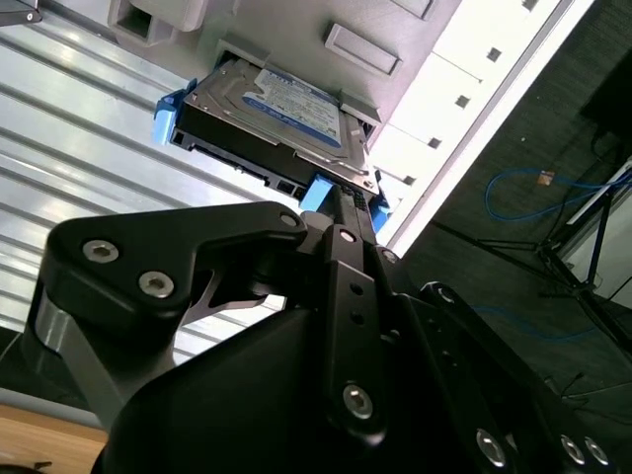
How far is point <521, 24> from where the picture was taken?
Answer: Around 28.8 cm.
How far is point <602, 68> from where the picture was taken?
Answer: Around 104.4 cm.
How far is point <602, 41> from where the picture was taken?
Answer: Around 101.0 cm.
